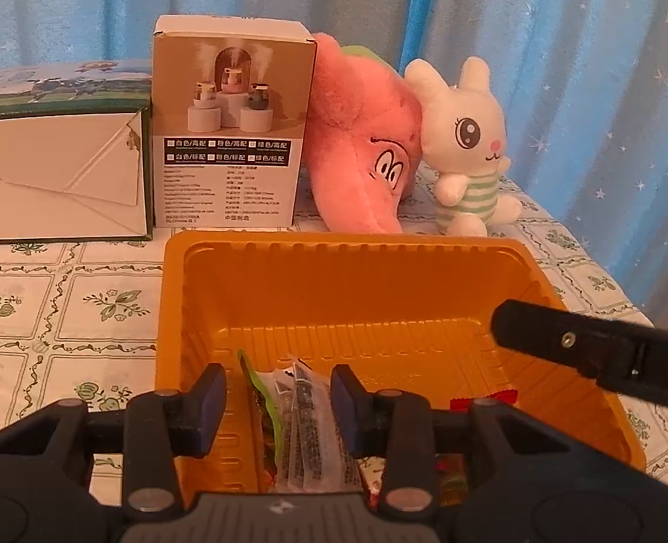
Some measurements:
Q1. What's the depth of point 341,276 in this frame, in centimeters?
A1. That's 30.7 cm.

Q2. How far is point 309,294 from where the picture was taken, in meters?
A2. The depth is 0.308 m.

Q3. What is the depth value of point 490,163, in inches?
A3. That's 16.5 in.

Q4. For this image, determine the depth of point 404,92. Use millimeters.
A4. Point 404,92 sits about 415 mm away.

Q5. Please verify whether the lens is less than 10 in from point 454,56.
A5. no

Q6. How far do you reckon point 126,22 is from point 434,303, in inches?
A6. Somewhere around 24.6 in.

